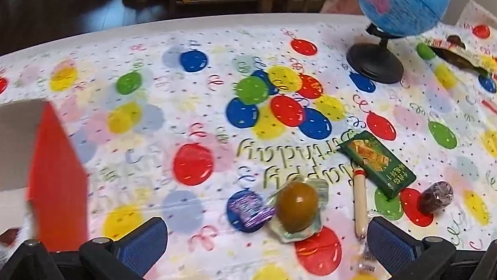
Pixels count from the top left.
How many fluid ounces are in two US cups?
Two US cups hold 16 US fluid ounces.
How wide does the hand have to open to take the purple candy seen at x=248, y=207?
1.1 inches
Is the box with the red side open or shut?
Open at the top
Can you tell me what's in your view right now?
I see a table with a balloon-patterned birthday tablecloth, holding a round orange-brown item on a wrapper, a green packet, a wooden-looking stick, small wrapped items, a red-sided box and part of a globe, with my gripper at the bottom edge.
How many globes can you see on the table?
Just one
